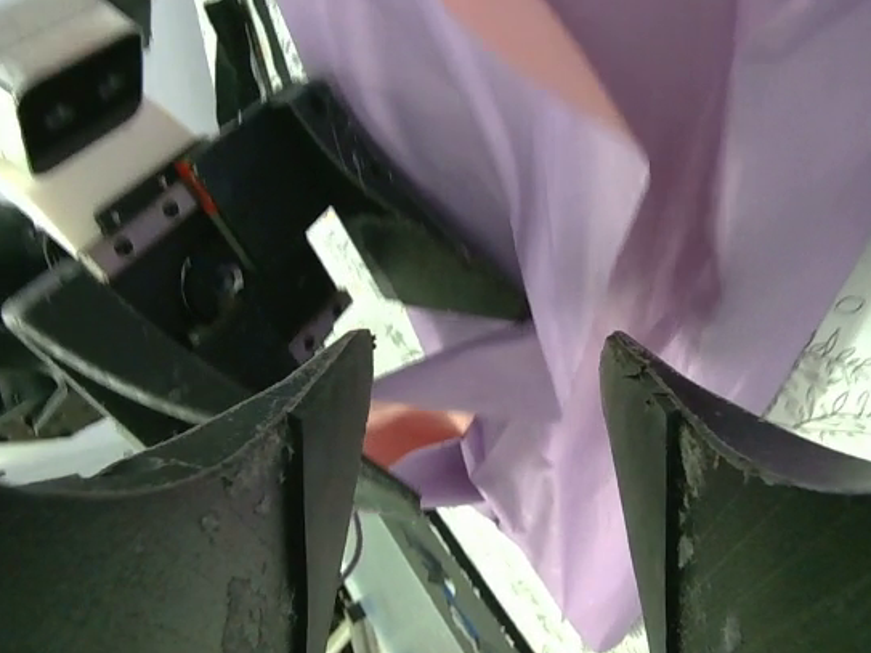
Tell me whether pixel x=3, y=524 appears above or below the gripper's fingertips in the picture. below
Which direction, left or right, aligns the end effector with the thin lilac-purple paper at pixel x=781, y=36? right
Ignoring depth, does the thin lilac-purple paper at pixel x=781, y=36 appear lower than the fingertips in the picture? no
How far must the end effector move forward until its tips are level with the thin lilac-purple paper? roughly 0.05 m
